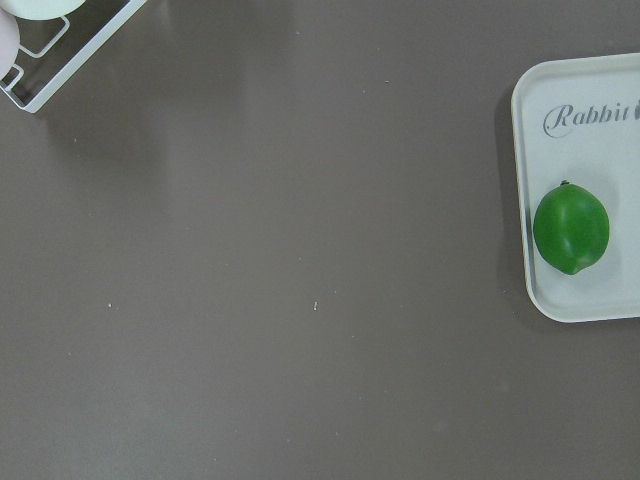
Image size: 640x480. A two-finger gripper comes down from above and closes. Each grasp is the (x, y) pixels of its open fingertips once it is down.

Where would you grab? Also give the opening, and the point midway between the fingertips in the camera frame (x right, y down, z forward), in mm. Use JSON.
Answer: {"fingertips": [[560, 174], [560, 280]], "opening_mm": 88, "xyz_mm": [200, -12, 387]}

